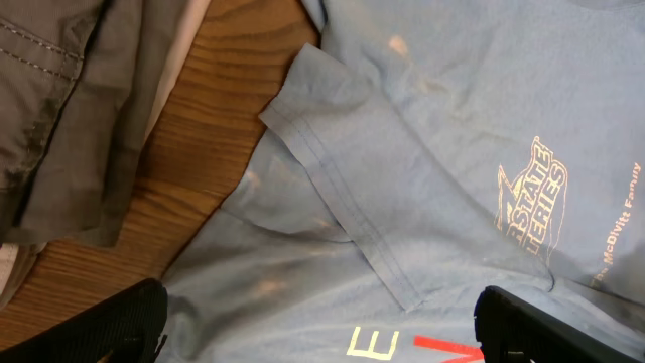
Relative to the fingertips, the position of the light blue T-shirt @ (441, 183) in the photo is higher.
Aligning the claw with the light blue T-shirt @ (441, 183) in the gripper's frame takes 79 millimetres to the right and 24 millimetres down.
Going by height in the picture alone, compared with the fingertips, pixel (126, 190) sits higher.
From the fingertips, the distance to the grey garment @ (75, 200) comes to 108 millimetres.
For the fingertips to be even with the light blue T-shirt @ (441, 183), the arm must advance 125 millimetres.
